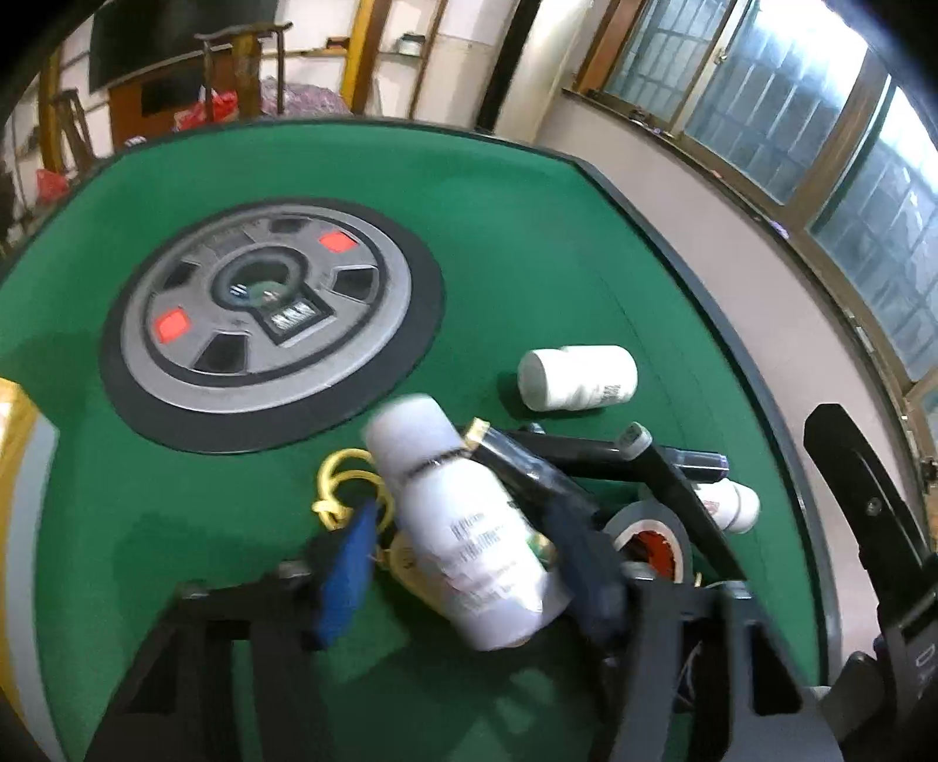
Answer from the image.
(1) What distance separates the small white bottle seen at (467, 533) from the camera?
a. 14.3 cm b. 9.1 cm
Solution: b
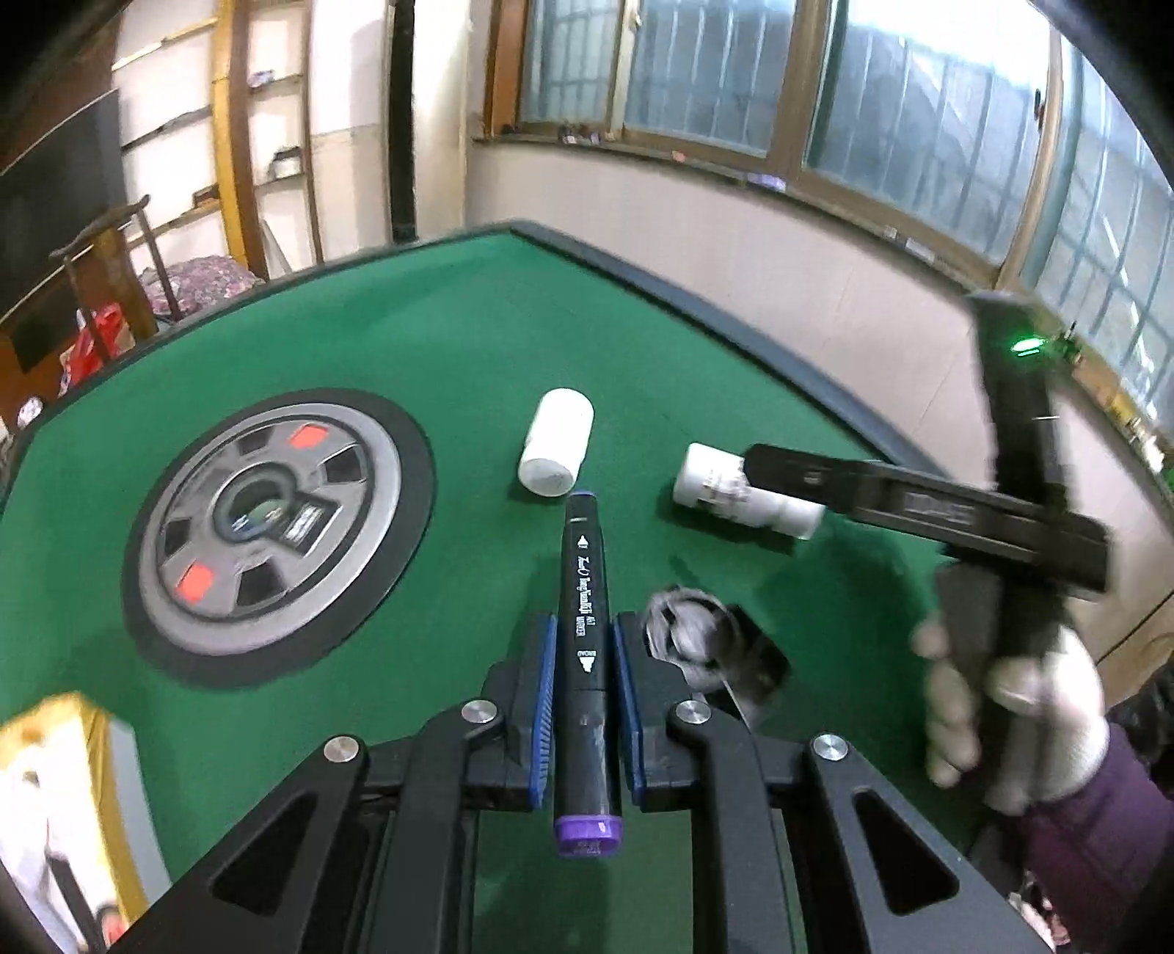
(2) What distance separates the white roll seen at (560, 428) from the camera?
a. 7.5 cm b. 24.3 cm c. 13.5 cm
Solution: b
